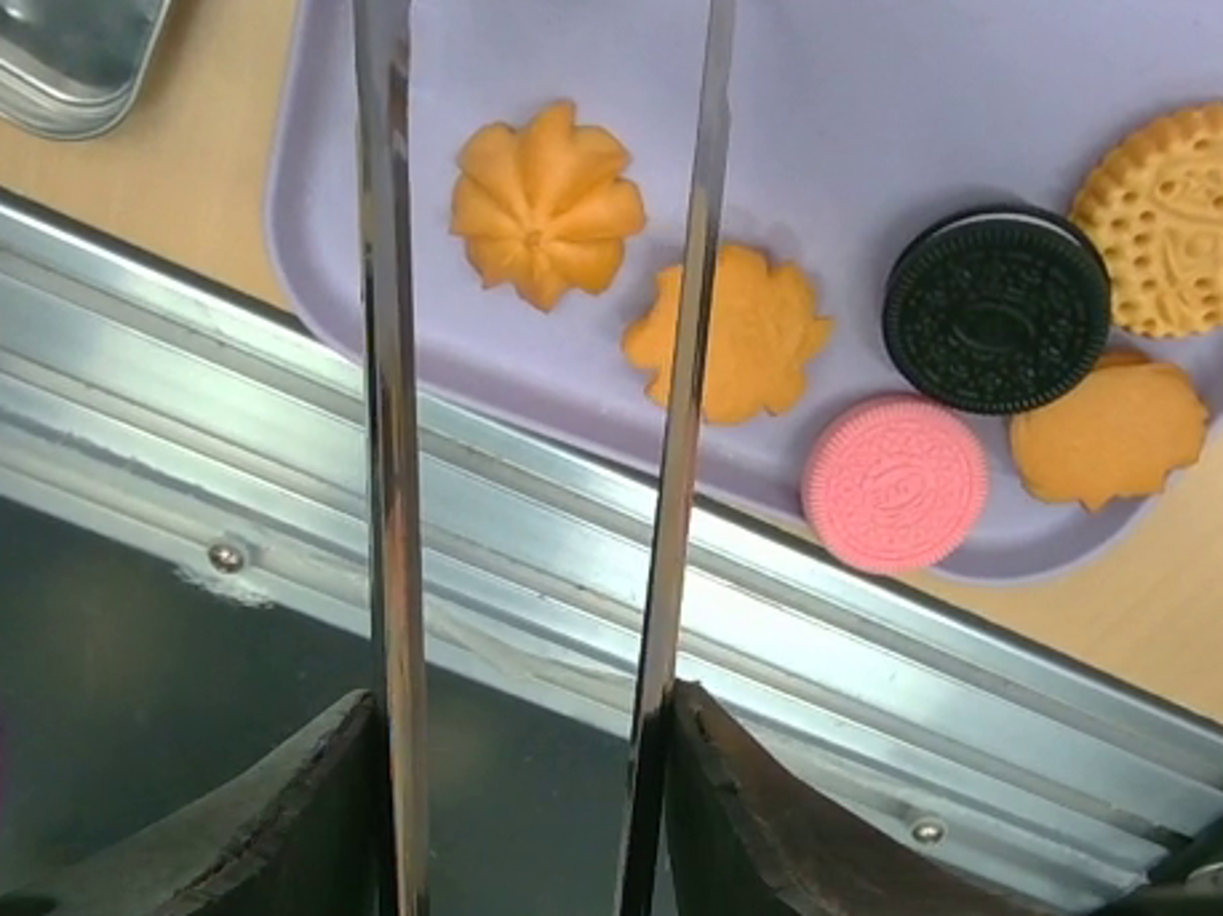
Q1. If the picture were rotated 90 degrees to the right, would the orange flower cookie @ column 543, row 198 sit below or above the black round @ column 1000, row 292?
A1. above

Q2. Which way should the wrist camera pan, left or right, to push the pink round @ column 898, row 474 out of the image soonest?
A2. left

Q3. Which direction, right or left, would the orange flower cookie @ column 543, row 198 need to go to end up on the other side of the pink round @ column 898, row 474 as seen by the camera?
A3. right

Q4. When handing tools across in bottom-to-top image order, which of the pink round @ column 898, row 474 or the black round @ column 1000, row 292 passes over first?
A4. the pink round

